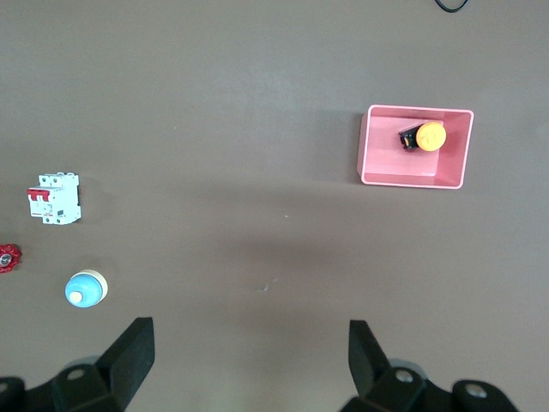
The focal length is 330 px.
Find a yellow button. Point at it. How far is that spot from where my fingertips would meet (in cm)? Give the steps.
Where the fingertips would meet: at (254, 328), depth ≈ 16.4 cm
Yellow button: at (430, 137), depth ≈ 44.5 cm
Forward = object depth - fingertip depth = 44.5 - 16.4 = 28.1 cm
Right of the fingertips ≈ 21.8 cm
Down from the fingertips ≈ -15.3 cm
Distance = sqrt(forward^2 + right^2 + down^2) = sqrt(28.1^2 + 21.8^2 + (-15.3)^2) = 38.7 cm
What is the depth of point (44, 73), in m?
0.521
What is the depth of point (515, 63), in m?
0.496
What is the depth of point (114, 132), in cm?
53.8
